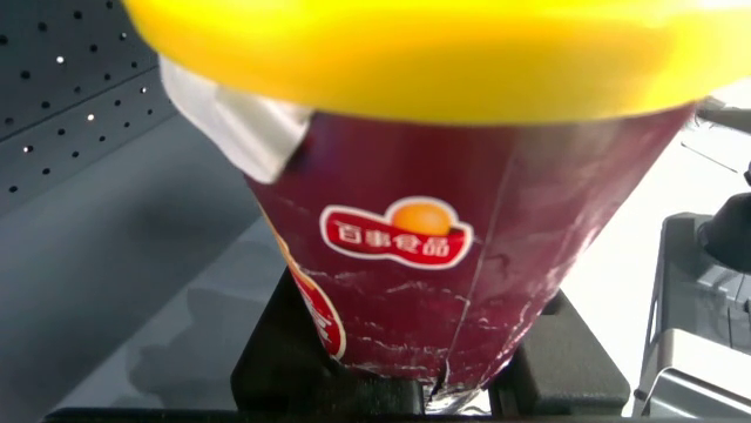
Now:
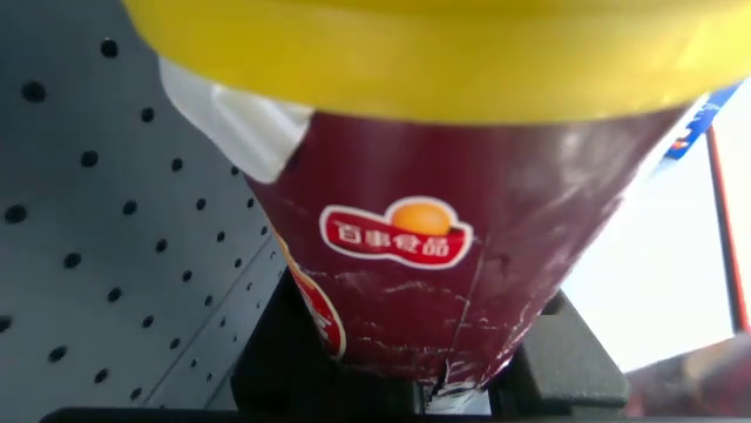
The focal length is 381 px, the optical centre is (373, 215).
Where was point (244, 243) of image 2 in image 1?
[143, 52]
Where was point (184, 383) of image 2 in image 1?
[84, 124]
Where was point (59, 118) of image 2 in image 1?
out of view
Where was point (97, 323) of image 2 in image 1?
[34, 34]
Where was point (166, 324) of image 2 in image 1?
[78, 69]
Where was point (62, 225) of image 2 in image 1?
out of view
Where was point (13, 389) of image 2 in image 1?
out of view
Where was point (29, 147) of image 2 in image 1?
out of view
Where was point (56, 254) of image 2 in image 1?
out of view
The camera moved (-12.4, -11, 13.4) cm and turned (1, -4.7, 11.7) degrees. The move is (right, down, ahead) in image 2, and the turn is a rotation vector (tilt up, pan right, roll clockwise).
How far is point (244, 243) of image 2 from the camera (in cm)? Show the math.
Match in image 1: (143, 52)
Lens distortion: small
Without the rotation = (143, 52) rotated by (-1, 4.7, -11.7) degrees = (159, 111)
Disparity in y = 111 - 243 = -132 px
Pixels from centre = 111 - 215 = -104 px
Depth = (focal length * move down - pixels from centre * move ahead) / disparity = (381 * (-11) - (-104) * 13.4) / (-132) = (-4191 - (-1393.6)) / (-132) = -2797.4 / (-132) = 21.2 cm
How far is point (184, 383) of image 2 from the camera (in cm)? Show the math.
Match in image 1: (84, 124)
Lens distortion: small
Without the rotation = (84, 124) rotated by (-1, 4.7, -11.7) degrees = (120, 190)
Disparity in y = 190 - 383 = -193 px
Pixels from centre = 190 - 215 = -25 px
Depth = (focal length * move down - pixels from centre * move ahead) / disparity = (381 * (-11) - (-25) * 13.4) / (-193) = (-4191 - (-335)) / (-193) = -3856 / (-193) = 20.0 cm
